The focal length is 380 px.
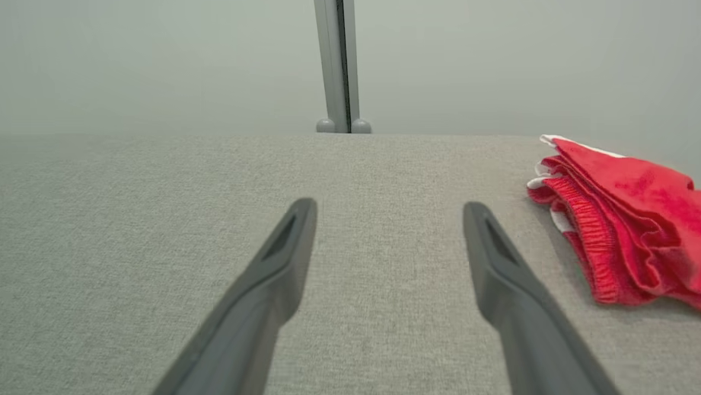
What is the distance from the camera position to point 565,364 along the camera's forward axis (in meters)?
0.060

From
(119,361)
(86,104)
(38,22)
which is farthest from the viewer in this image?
(86,104)

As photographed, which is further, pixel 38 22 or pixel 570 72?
pixel 38 22

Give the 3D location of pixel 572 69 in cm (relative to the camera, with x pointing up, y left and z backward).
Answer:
(21.9, -37.9, -59.1)

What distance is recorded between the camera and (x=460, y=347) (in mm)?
211

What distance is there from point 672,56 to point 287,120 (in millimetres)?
690

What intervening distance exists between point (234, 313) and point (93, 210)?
0.331m

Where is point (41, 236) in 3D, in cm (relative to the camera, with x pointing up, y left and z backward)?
(-3.0, 24.4, -31.7)

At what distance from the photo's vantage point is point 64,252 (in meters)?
0.298

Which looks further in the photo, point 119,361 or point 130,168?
point 130,168

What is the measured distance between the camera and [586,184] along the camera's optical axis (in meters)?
0.245

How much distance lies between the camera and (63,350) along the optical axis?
0.766 feet

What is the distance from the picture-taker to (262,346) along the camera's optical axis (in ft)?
0.238

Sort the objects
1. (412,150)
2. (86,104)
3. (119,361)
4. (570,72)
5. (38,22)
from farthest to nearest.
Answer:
(86,104) → (38,22) → (570,72) → (412,150) → (119,361)

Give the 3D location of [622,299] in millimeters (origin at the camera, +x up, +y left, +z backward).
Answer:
(-63, -168, -212)

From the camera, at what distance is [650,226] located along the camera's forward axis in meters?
0.199

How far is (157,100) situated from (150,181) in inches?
18.63

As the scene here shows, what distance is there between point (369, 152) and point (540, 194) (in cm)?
17.8

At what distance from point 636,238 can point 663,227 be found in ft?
0.052

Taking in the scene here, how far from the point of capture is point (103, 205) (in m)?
0.344

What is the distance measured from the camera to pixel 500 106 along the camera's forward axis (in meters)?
0.653

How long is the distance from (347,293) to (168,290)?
0.118m

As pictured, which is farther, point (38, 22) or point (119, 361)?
point (38, 22)
